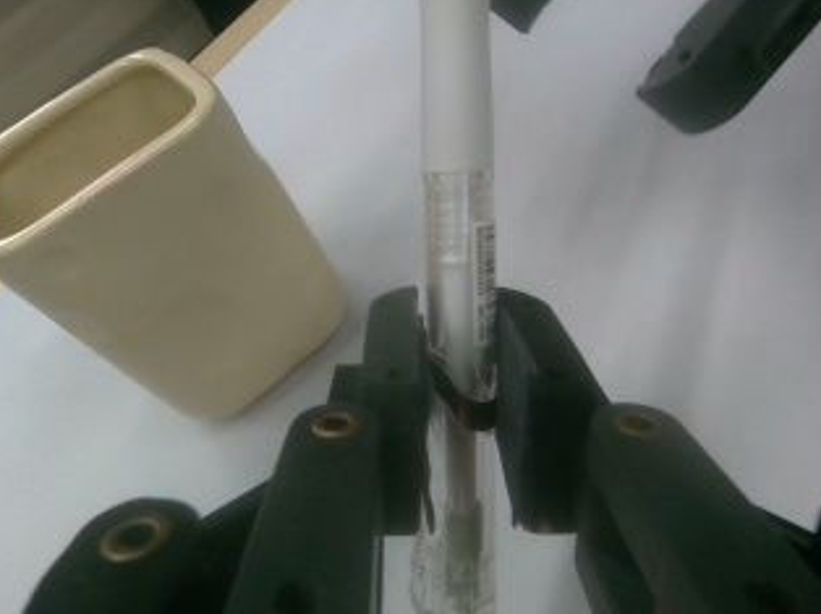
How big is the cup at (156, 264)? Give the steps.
Real size ≈ 12.6 cm
Opposite edges: (48, 102), (247, 400)
Size in the image = √((247 - 48)² + (400 - 102)²) = 358 px
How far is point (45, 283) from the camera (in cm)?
15.3
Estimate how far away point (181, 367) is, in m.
0.193
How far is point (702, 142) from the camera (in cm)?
23.8
